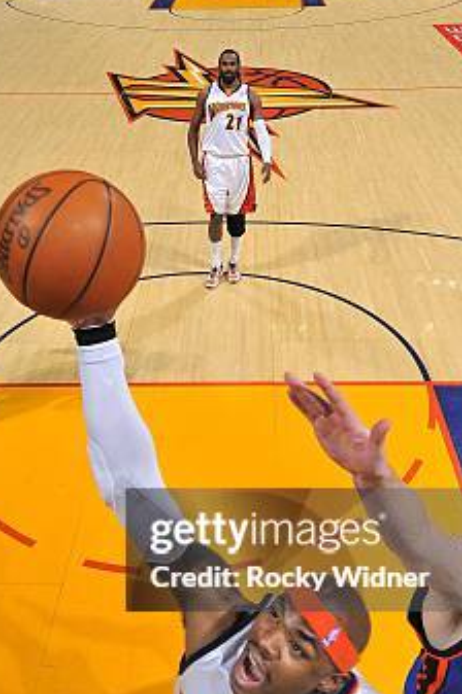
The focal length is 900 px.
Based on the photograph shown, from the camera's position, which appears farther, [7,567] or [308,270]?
[308,270]

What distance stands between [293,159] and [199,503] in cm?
532

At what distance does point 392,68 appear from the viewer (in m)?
12.2

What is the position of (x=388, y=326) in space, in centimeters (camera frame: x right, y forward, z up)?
(102, 585, 13)

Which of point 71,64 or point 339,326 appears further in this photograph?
point 71,64

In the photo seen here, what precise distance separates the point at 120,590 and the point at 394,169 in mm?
5888

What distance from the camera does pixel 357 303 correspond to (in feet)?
20.1

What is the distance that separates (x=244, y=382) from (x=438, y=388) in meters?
1.11

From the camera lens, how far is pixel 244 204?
242 inches

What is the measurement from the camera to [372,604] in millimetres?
3755

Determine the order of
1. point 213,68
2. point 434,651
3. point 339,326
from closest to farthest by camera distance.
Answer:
1. point 434,651
2. point 339,326
3. point 213,68

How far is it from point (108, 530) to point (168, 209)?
4.12 meters

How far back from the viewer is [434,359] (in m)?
5.49

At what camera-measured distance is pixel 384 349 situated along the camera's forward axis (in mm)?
5597

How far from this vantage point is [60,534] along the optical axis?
162 inches

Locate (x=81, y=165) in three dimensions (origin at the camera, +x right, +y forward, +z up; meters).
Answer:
(-1.45, 8.73, 1.76)

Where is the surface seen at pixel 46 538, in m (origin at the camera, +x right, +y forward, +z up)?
(-0.84, 4.10, -0.87)

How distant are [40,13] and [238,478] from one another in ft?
47.3

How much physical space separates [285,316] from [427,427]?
1.51 meters

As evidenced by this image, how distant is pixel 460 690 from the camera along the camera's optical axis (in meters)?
2.58

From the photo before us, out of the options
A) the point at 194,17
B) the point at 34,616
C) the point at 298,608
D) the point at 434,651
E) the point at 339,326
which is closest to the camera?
the point at 298,608

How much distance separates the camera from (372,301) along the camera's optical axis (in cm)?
616

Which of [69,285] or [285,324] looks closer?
[69,285]
